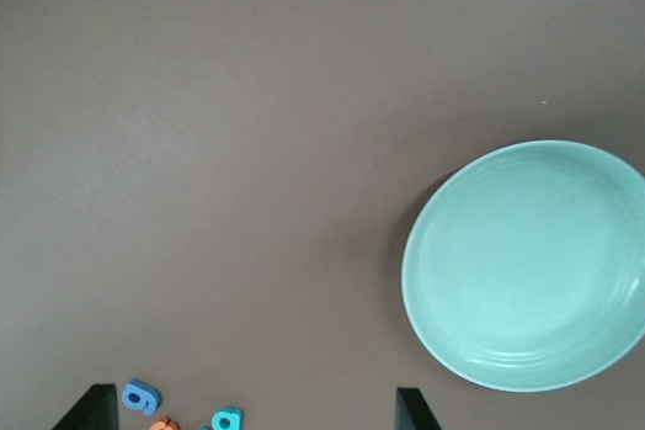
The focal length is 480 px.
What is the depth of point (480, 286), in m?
0.382
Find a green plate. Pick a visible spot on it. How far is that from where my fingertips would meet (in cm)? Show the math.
Where the fingertips would meet: pixel (260, 398), depth ≈ 16.4 cm
Green plate: pixel (539, 254), depth ≈ 37.3 cm
Forward = object depth − fingertip depth = 37.3 − 16.4 = 20.9 cm
Right of the fingertips ≈ 20.6 cm
Down from the fingertips ≈ -3.7 cm
Straight-line distance = √(forward² + right² + down²) = √(20.9² + 20.6² + (-3.7)²) = 29.6 cm
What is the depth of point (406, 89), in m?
0.354
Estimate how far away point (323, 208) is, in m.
0.381
